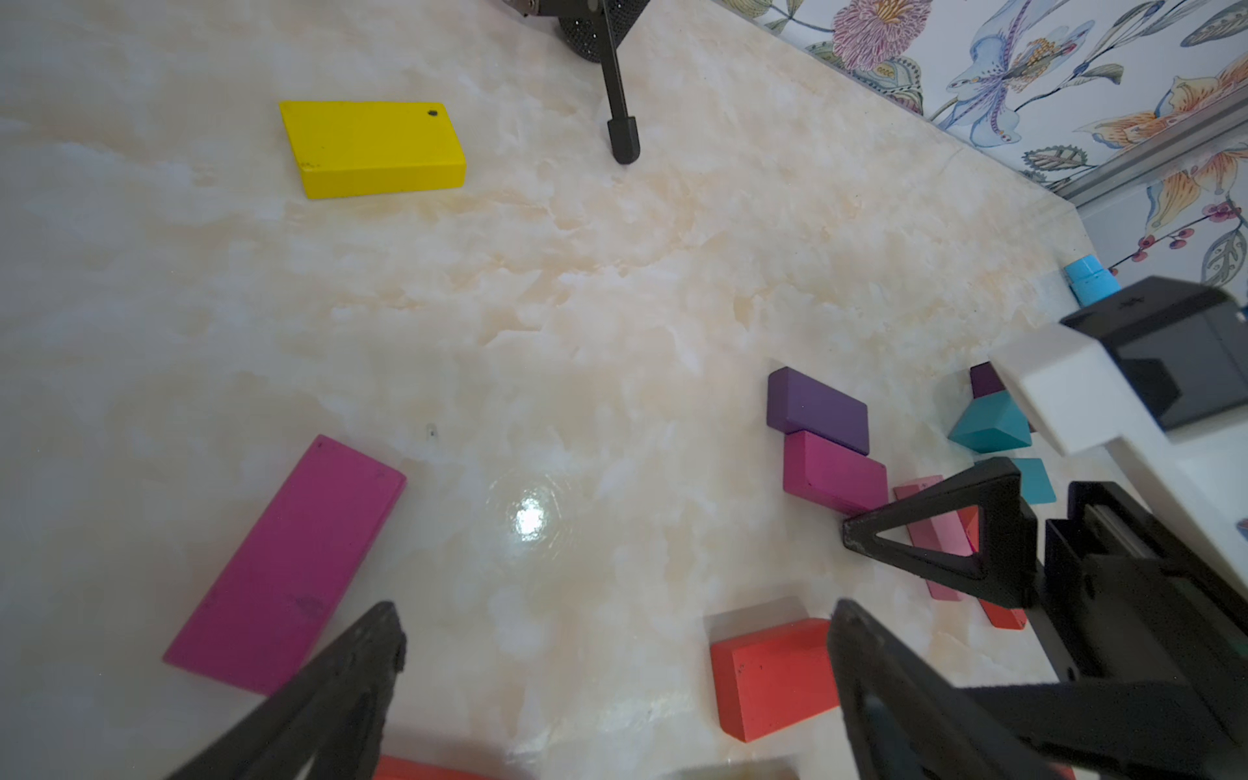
1. What's the grasp width for the magenta brick at [286, 563]? A rough figure will do.
3 cm
2. Figure out whether the magenta brick at [286, 563] or the yellow brick at [372, 147] is nearer the camera.
the magenta brick
3. So how far is the magenta brick at [286, 563] from the red brick at [769, 675]? A rough figure will do.
17 cm
4. From this vantage point, how far off is the red brick at [769, 675]? A rough figure will do.
17 cm
